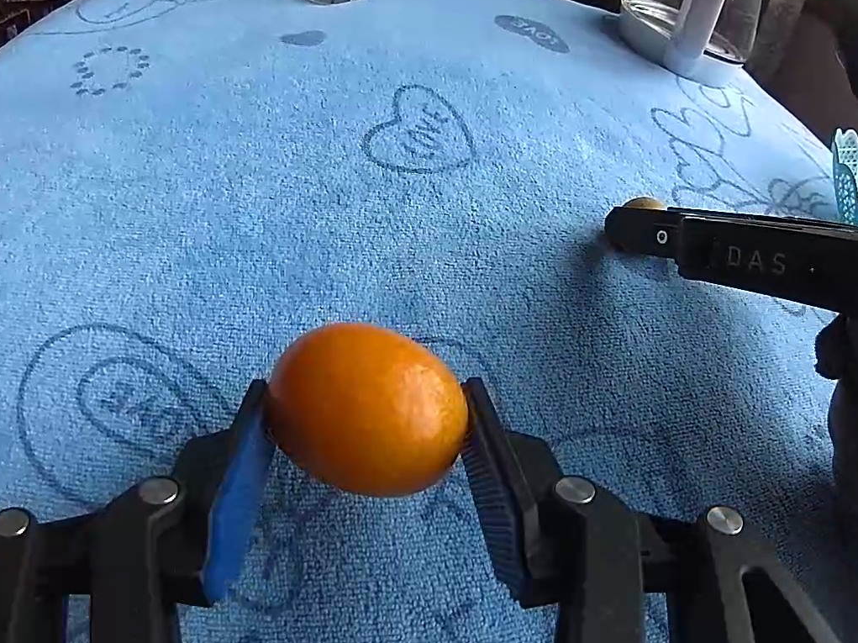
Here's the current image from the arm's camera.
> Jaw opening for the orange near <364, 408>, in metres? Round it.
0.04 metres
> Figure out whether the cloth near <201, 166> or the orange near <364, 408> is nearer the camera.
the orange
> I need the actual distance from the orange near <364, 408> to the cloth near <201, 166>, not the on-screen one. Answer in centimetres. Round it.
16 centimetres
